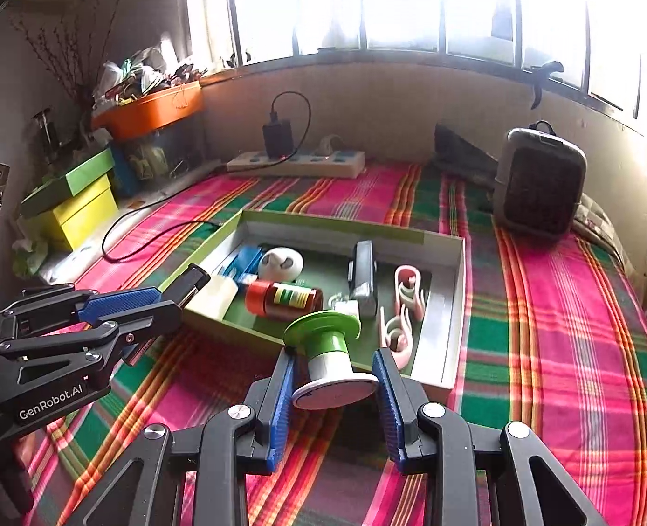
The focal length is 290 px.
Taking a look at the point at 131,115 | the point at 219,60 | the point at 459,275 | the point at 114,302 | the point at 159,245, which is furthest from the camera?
the point at 219,60

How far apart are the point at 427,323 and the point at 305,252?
14.6 cm

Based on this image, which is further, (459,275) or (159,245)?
(159,245)

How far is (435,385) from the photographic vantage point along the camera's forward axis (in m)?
0.14

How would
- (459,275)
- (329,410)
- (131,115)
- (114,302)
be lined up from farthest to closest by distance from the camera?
(131,115), (459,275), (329,410), (114,302)

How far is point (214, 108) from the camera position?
1.898 ft

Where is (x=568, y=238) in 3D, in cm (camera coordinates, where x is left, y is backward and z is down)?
(-34.9, -29.9, -4.4)

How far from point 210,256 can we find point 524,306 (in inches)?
12.34

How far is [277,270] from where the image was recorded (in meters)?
0.26

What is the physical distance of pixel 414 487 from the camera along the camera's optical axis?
0.402 ft

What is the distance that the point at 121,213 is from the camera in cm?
48.3

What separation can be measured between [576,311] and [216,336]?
0.34 m

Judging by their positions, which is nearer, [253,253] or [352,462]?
[352,462]

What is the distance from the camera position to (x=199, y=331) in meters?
0.22

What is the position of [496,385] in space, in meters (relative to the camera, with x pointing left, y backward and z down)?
(-0.124, -0.165, 0.086)

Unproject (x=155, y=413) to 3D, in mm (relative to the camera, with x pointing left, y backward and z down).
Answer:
(130, -169, 111)

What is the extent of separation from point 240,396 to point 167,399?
6.3cm

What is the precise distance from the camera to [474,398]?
0.16 m

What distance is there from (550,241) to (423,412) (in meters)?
0.36

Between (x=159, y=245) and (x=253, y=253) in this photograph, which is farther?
(x=159, y=245)

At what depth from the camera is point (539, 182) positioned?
0.26 m

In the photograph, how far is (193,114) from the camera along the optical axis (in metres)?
0.56

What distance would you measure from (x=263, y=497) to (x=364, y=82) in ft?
1.91
